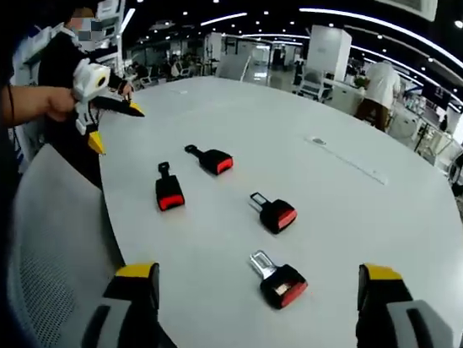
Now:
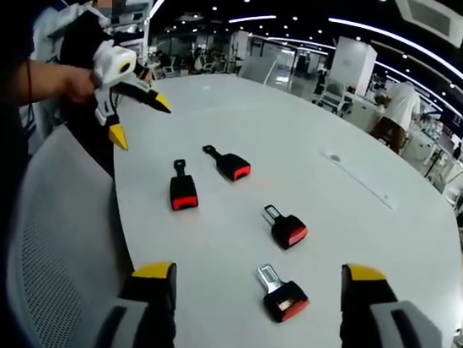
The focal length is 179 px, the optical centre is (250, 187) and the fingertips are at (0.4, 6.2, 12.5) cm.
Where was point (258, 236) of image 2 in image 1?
[246, 224]
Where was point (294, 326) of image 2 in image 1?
[294, 310]
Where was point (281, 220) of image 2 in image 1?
[268, 206]
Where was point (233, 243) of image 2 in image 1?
[222, 235]
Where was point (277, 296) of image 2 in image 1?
[273, 281]
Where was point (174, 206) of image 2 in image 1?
[161, 207]
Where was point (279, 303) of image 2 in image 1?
[276, 287]
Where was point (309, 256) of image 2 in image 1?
[301, 237]
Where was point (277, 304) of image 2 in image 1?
[273, 289]
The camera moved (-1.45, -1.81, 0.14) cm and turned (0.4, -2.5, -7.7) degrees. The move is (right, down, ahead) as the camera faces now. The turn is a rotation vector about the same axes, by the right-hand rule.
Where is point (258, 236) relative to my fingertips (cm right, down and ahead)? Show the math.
In image 1: (246, 224)
Lens distortion: small
Without the rotation = (246, 224) rotated by (-0.4, 2.5, 7.7) degrees = (249, 225)
Shift in y = 225 - 236 = -11 px
Pixels from centre = 225 - 187 = 38 px
Depth = (focal length · move down - pixels from centre · move ahead) / shift = (179 · (-1.81) - 38 · 0.14) / (-11) = (-323.99 - 5.32) / (-11) = -329.31 / (-11) = 29.9 cm
Right of the camera = (x - centre x) · depth / focal length = (258 - 250) · 29.9 / 179 = 1.3 cm
Down from the camera = (y - centre y) · depth / focal length = (236 - 187) · 29.9 / 179 = 8.2 cm
From the fingertips = (right, down, depth) - fingertips = (1.3, 8.2, 29.9) - (0.4, 6.2, 12.5) = (0.9, 2.0, 17.4) cm
Between the fingers? no
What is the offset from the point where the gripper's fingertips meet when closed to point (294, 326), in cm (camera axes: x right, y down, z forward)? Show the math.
In image 1: (294, 310)
Lens distortion: too large to triangulate
Depth by eye ≈ 18.5 cm
Right of the camera ≈ 6.1 cm
Down from the camera ≈ 19.0 cm
From the fingertips = (right, down, depth) - fingertips = (6.1, 19.0, 18.5) - (0.4, 6.2, 12.5) = (5.7, 12.8, 6.0) cm
Between the fingers? no
